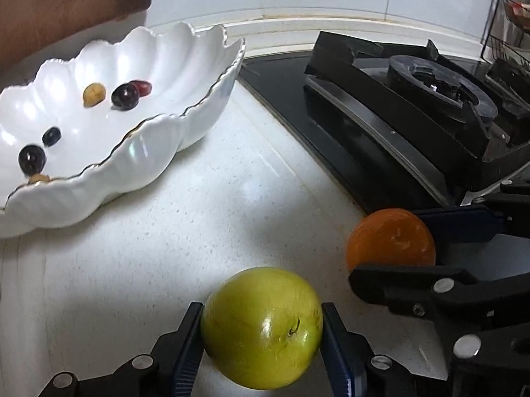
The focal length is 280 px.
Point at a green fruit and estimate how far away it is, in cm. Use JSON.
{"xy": [263, 321], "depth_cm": 8.8}
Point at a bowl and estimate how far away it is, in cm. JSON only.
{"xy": [189, 96], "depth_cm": 23.1}
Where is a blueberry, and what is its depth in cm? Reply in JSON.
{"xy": [31, 158], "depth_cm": 17.6}
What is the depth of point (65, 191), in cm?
10.5
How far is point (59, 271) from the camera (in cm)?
14.8
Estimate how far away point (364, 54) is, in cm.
21.8
